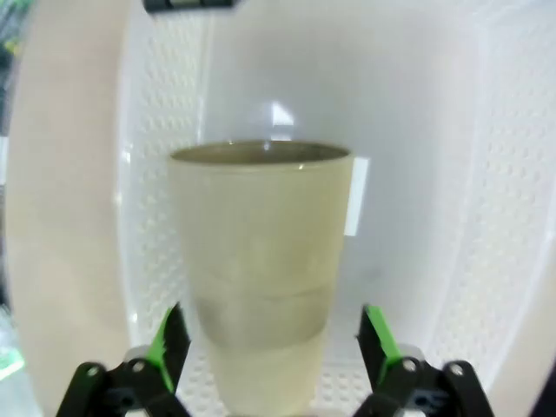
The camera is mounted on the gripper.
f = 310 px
I need to know which of the surface at column 96, row 42 and the surface at column 12, row 260 is farther from the camera. Answer: The surface at column 12, row 260
I need to know which of the surface at column 27, row 185 and the surface at column 319, row 17 is farther from the camera. Answer: The surface at column 27, row 185
Could you work out the distance between the surface at column 27, row 185 and the surface at column 319, row 17? Answer: 28.6 cm
Using depth, how far is the surface at column 499, row 147 from the surface at column 96, row 42? Answer: 33.4 cm
what depth is the surface at column 493, row 226 at Answer: 20.3 cm
depth from camera for the surface at column 517, row 105 Answer: 18.8 cm
From this vantage point, how far off is the surface at column 499, row 147? Answer: 19.5 cm
Estimate the real-world distance between the surface at column 12, row 260 and the surface at column 493, row 226. Answer: 43.8 cm
